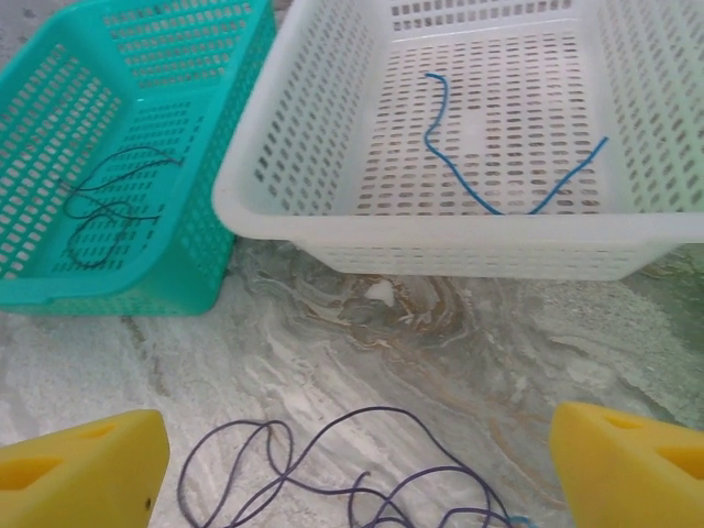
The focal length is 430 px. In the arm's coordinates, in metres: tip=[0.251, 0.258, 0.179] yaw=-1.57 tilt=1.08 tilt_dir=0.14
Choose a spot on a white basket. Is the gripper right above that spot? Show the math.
White basket: at (328, 171)
Going straight down, the gripper lands at: (436, 508)
Error right in the picture ≈ -0.051 m
Error up in the picture ≈ 0.222 m
Picture right, in the arm's axes = (cos(yaw), sin(yaw)) = (cos(-1.57), sin(-1.57)) = (0.001, -1.000)
Picture up, in the arm's axes = (-sin(yaw), cos(yaw)) = (1.000, 0.001)
Move = error right × picture right + error up × picture up = -0.051 × (0.001, -1.000) + 0.222 × (1.000, 0.001) = (0.222, 0.051) m
New position = tip + move = (0.251, 0.258) + (0.222, 0.051) = (0.473, 0.309) m
Distance to move = √(0.222² + 0.051²) = 0.228 m
Lined up (within 0.02 m)? 0.228 ≥ 0.02, so no
